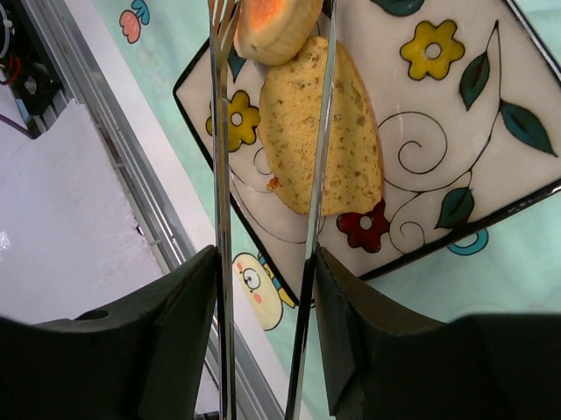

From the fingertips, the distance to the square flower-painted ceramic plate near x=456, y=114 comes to 5.6 in.
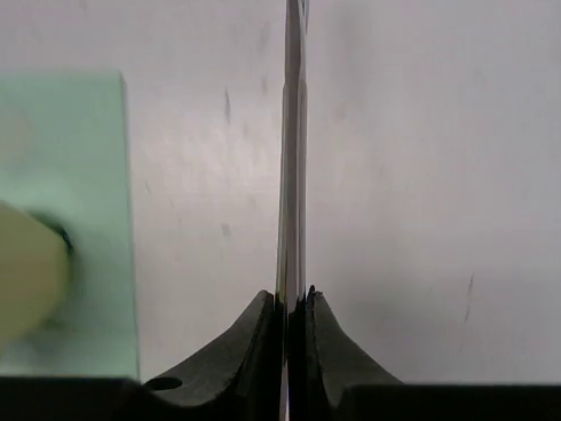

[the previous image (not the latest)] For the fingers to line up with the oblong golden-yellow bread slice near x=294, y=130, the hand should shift 0.6 in right.
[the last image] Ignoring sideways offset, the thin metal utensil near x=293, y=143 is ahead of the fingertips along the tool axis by 5.3 in.
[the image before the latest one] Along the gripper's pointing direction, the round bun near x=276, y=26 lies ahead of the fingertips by 4.7 in.
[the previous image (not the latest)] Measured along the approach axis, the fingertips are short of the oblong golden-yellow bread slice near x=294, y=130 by 4.1 in.
